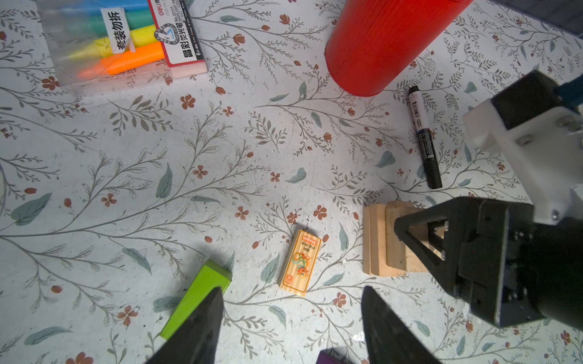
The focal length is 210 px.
Give the along-axis distance from the fingertip plane to the dragon-printed block near (299, 263). [cm] Roughly is fine. -> around 10 cm
Give the lateral move that would center the gripper on the dragon-printed block near (299, 263). [cm] Roughly is fine. -> right 1 cm
